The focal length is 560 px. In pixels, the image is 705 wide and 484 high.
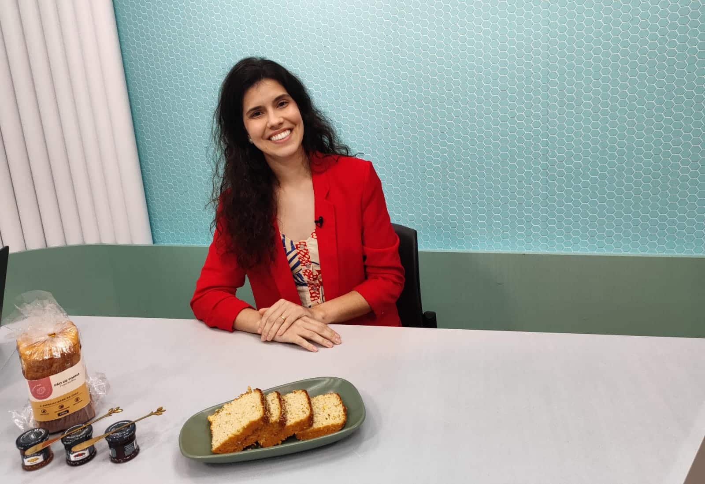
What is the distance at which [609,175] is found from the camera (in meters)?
2.36

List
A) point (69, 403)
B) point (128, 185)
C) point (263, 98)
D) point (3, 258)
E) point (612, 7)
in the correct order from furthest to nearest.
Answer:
point (128, 185) > point (612, 7) > point (263, 98) > point (3, 258) > point (69, 403)

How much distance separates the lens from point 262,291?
1895 mm

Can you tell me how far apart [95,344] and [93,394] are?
348 millimetres

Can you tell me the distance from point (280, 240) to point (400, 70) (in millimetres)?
1089

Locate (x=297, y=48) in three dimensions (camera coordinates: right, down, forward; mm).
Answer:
(-249, -881, 2549)

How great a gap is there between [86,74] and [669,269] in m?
2.79

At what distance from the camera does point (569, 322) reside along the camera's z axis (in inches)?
99.3

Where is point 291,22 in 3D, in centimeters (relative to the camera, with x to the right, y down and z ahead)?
(-27, -99, 253)

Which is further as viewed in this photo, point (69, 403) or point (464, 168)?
point (464, 168)

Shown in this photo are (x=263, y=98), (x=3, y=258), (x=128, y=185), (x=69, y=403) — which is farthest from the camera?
(x=128, y=185)

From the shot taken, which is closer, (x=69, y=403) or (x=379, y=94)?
(x=69, y=403)

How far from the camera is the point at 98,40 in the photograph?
267cm

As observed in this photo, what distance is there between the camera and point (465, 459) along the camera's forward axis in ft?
3.26

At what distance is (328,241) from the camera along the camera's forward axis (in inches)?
71.2

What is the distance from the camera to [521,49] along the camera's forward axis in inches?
91.2

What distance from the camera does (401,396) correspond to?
1.20 metres

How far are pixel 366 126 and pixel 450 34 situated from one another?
0.53 meters

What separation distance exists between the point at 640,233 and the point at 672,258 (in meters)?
0.16

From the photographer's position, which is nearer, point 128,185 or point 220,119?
point 220,119

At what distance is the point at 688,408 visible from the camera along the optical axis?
1.08 metres

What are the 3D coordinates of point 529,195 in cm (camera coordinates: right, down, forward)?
(78, -21, 247)

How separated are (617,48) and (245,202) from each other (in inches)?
62.7
